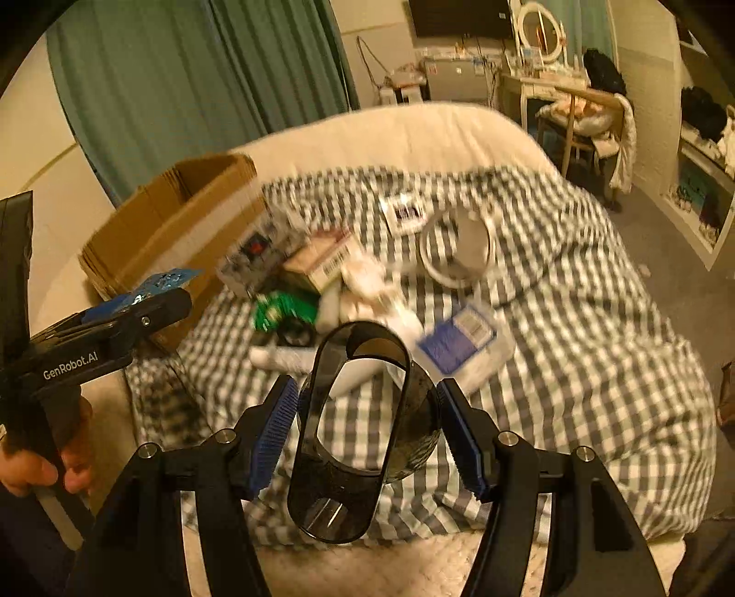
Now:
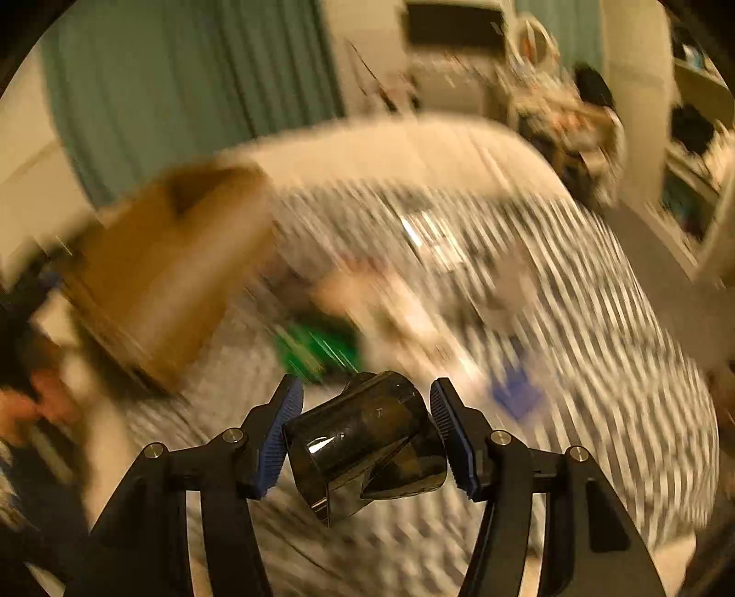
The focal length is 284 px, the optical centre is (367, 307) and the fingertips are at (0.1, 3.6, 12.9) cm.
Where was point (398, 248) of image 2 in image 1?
[372, 223]
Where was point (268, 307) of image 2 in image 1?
[251, 278]
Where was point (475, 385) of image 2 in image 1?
[411, 337]
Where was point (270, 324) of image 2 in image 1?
[253, 293]
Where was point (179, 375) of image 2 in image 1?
[174, 336]
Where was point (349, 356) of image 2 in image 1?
[312, 316]
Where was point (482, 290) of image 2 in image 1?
[445, 255]
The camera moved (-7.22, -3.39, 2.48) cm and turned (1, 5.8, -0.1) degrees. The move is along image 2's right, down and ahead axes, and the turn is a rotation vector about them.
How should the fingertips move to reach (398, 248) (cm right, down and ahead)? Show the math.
Same point in image 1: (372, 223)
Lens distortion: small
Corrected for the turn = (372, 223) rotated by (-1, -5.8, 0.1) degrees = (343, 228)
Shift in x = 343 - 398 = -55 px
Pixels from centre = 343 - 367 = -24 px
Depth = (focal length * move right - pixels from centre * move ahead) / shift = (284 * (-7.22) - (-24) * 2.48) / (-55) = (-2050.48 - (-59.52)) / (-55) = -1990.96 / (-55) = 36.2 cm
Right of the camera ≈ 4.0 cm
Down from the camera ≈ -7.7 cm
Offset = (right, down, depth) - fingertips = (4.0, -7.7, 36.2) - (0.1, 3.6, 12.9) = (3.9, -11.3, 23.3) cm
Between the fingers? no
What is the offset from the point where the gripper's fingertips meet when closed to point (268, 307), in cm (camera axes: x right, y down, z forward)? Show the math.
Same point in image 1: (251, 278)
Lens distortion: too large to triangulate
Depth by eye ≈ 27.0 cm
Right of the camera ≈ -9.9 cm
Down from the camera ≈ 0.0 cm
Offset = (right, down, depth) - fingertips = (-9.9, 0.0, 27.0) - (0.1, 3.6, 12.9) = (-10.0, -3.6, 14.1) cm
Between the fingers? no
